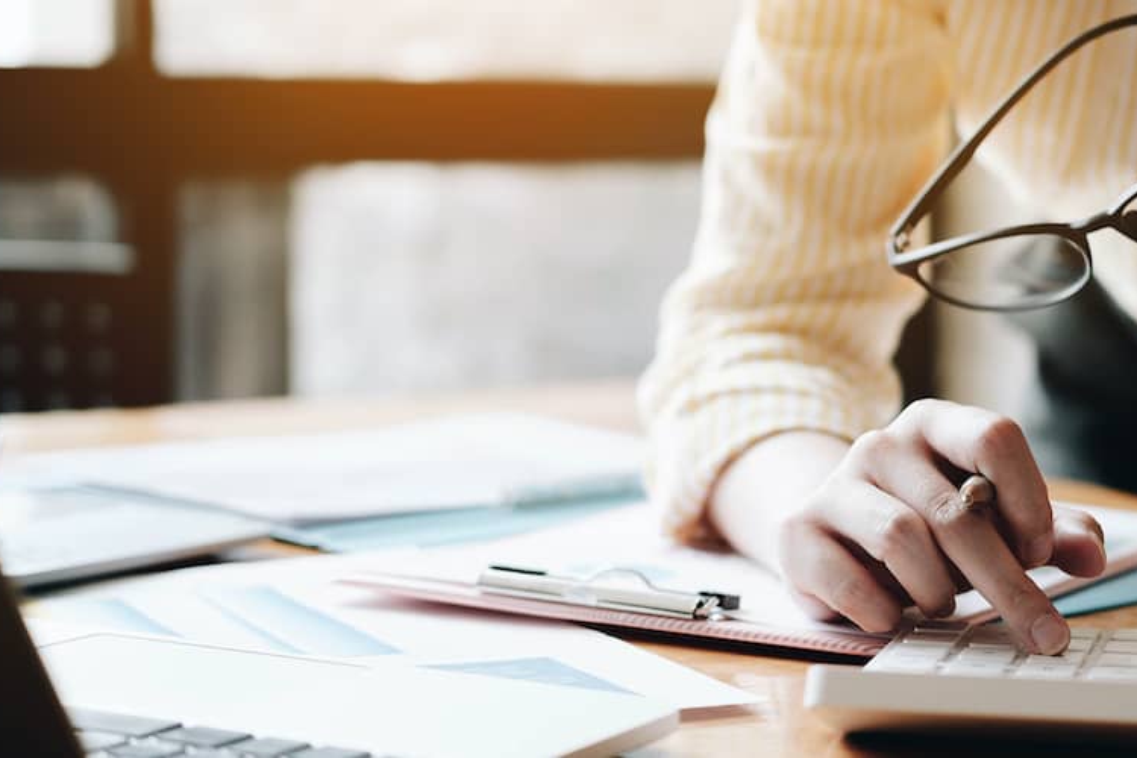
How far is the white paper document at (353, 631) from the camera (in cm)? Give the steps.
Endpoints: (32, 612), (756, 696)
Real size ≈ 32.8 cm
Apparent size = √((756 − 32)² + (696 − 612)²) = 729 px
Focal length ≈ 1710 px
Depth = focal length × real size / apparent size = 1710 × 32.8 / 729 = 76.9 cm
